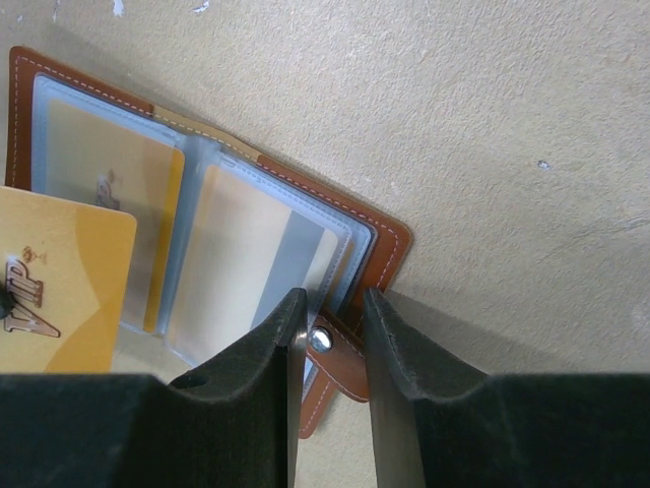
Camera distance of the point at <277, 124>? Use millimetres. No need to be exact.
148

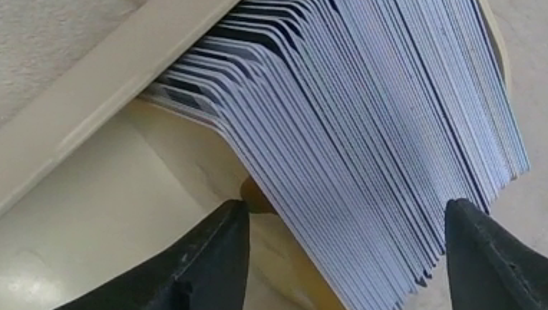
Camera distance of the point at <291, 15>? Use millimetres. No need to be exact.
125

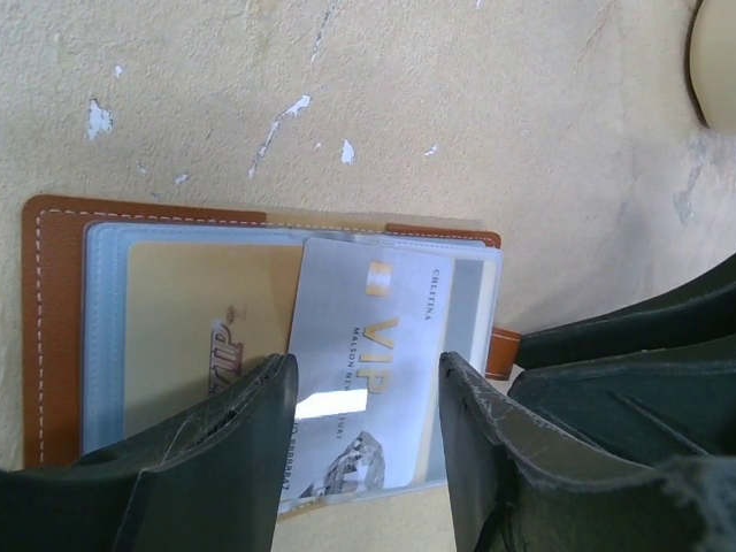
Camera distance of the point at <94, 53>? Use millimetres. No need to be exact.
117

